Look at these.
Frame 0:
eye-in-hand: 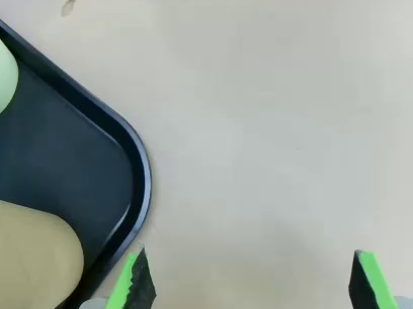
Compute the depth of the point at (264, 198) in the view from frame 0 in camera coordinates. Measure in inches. Roughly 9.9 inches from the viewpoint.
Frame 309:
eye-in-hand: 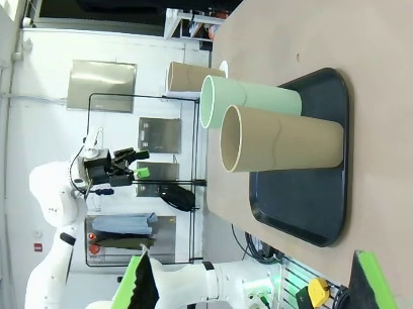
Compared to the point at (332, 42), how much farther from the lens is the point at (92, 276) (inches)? Close to 140.8 inches.
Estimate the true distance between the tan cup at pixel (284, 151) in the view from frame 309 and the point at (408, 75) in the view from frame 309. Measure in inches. It comes to 6.9 inches.
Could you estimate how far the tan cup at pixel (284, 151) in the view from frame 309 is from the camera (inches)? I'd estimate 17.4 inches.
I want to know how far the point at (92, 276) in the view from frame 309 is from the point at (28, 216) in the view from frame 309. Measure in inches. About 40.7 inches, straight-line.
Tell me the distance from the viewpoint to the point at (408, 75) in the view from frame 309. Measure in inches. The depth is 14.3 inches.
